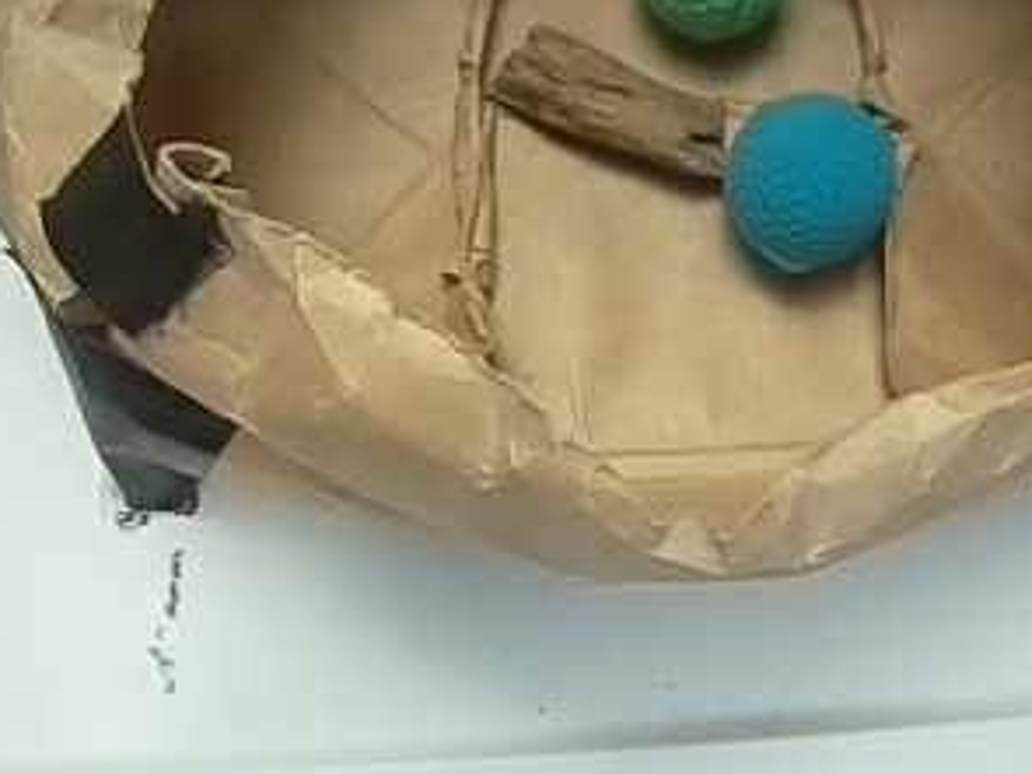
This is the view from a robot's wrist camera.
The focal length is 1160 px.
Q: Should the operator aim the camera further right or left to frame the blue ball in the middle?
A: right
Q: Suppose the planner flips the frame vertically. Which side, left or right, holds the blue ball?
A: right
